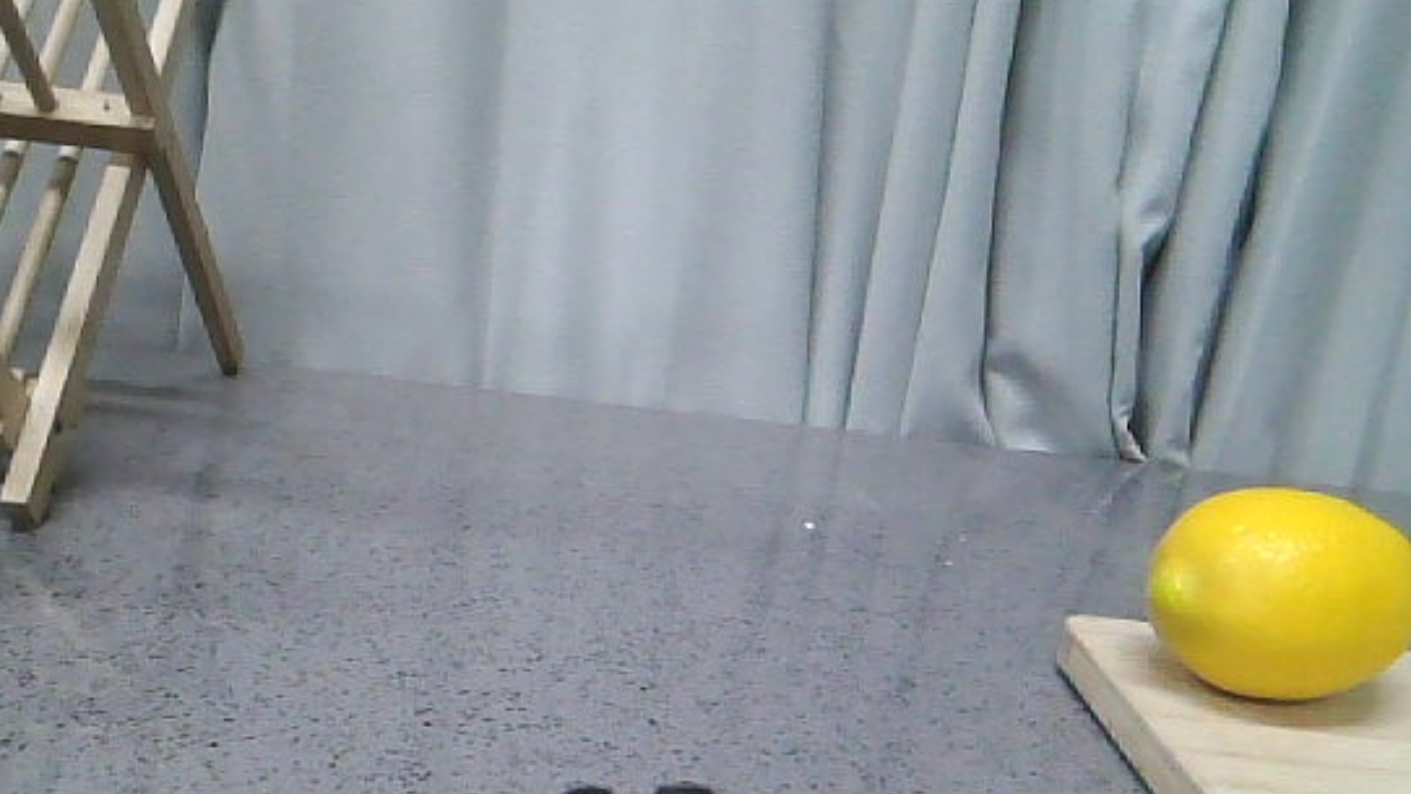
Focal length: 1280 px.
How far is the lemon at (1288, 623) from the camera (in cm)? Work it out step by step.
Physical span ≈ 6.5 cm
Opposite edges: (1288, 488), (1288, 701)
Span in pixels = 701 − 488 = 213 px
Depth = focal length × physical span / span in pixels = 1280 × 6.5 / 213 = 39.1 cm
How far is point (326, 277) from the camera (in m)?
0.746
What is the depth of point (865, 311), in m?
0.758
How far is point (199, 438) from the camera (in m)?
0.606
